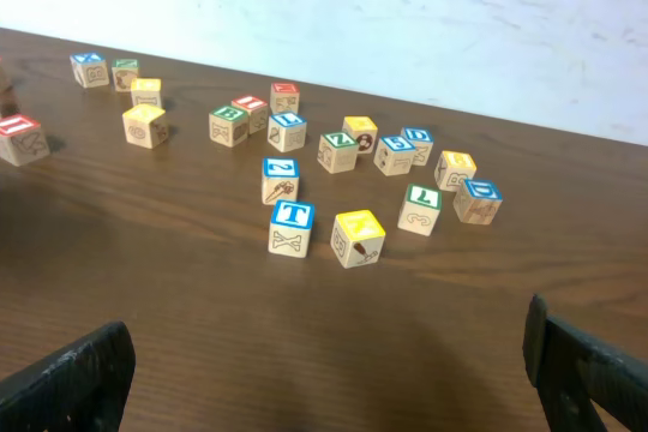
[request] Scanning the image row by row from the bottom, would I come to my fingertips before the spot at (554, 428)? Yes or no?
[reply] No.
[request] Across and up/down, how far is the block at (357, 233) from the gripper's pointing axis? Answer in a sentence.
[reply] It's 0.022 m right and 0.060 m down in the gripper's frame.
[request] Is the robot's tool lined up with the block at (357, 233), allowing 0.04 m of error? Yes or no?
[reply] no
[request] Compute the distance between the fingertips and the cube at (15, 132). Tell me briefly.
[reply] My estimate: 0.359 m.
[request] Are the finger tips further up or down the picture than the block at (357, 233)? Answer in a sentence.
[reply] The finger tips are further down in the picture.
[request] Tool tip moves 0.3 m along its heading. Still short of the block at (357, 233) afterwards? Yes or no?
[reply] no
